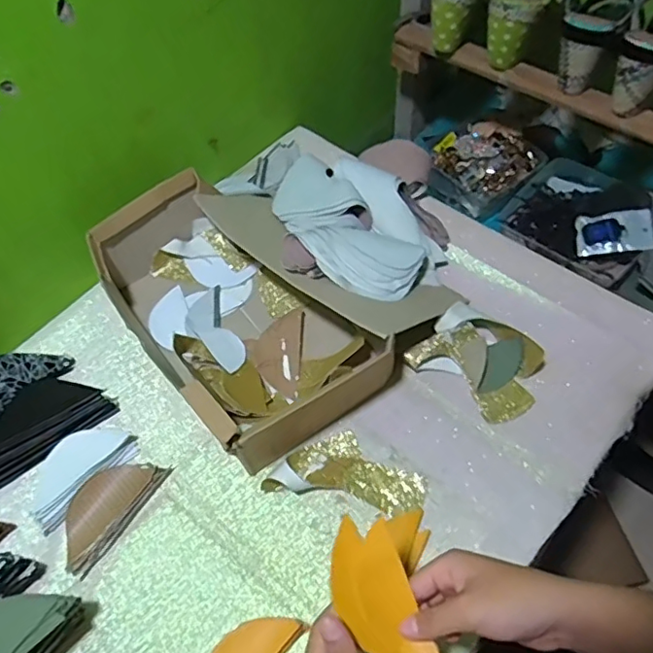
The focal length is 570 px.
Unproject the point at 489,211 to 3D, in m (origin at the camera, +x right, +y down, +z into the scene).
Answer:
(0.262, -0.186, 0.919)

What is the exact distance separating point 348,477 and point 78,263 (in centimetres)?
41.8

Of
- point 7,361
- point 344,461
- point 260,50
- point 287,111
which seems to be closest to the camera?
point 344,461

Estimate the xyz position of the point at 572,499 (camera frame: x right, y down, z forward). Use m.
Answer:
(0.248, 0.175, 0.574)

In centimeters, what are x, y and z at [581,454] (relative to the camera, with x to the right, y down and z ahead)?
(27.1, 13.6, 60.5)

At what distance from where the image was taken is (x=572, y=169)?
912 millimetres

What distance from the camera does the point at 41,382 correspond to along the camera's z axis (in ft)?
2.089

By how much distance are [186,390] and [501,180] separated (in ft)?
2.049

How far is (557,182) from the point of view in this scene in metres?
0.912

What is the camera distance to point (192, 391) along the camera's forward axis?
1.757ft

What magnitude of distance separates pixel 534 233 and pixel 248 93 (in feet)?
1.506

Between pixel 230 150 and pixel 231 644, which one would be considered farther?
pixel 230 150

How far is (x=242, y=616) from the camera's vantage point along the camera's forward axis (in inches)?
20.94

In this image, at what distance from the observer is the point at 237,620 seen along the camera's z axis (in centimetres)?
53.0

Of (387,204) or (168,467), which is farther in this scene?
(387,204)

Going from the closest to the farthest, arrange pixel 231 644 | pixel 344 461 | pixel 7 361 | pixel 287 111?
pixel 231 644, pixel 344 461, pixel 7 361, pixel 287 111

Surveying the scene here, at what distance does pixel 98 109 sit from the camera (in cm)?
62.2

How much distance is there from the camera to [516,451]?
1.992 ft

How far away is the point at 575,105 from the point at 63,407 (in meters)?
0.711

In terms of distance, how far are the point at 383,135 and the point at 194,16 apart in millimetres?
475

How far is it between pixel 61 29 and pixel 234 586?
1.811ft

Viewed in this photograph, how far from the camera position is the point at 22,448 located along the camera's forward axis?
599 millimetres

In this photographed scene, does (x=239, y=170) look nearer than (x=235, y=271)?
No
